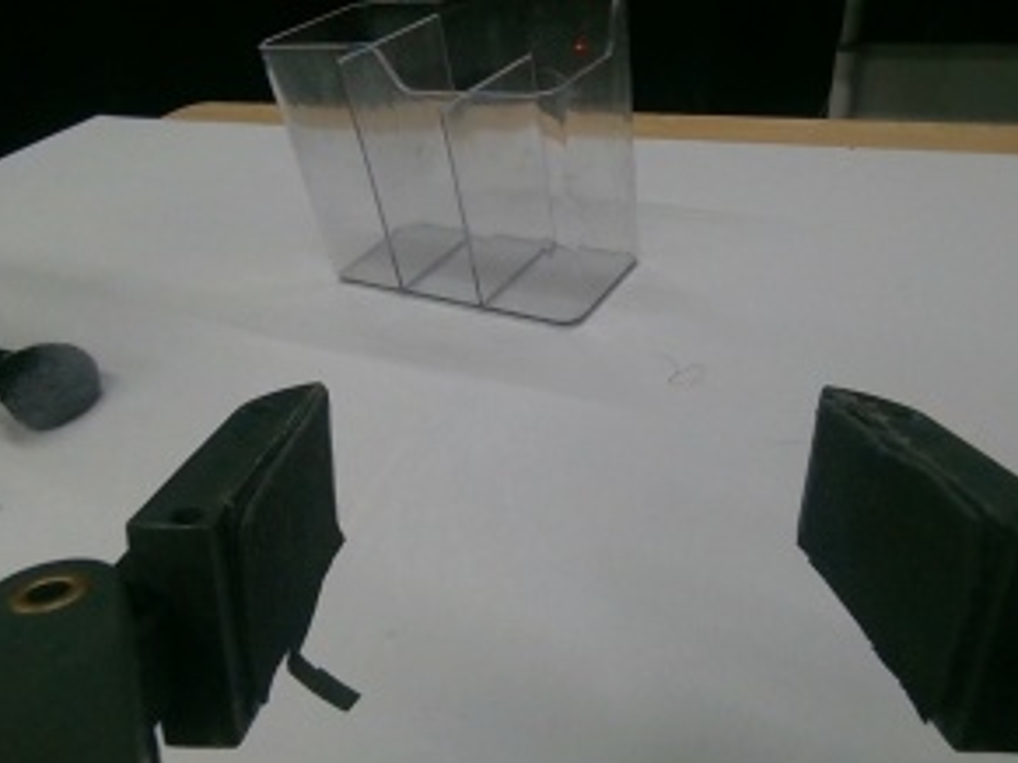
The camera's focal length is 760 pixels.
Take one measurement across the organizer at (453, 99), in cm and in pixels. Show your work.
True size ≈ 13.2 cm
Edges: (302, 168), (631, 157)
Apparent size = sqrt((631 - 302)^2 + (168 - 157)^2) = 329 px
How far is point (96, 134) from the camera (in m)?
0.599
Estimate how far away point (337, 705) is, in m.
0.174
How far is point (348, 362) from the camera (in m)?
0.291
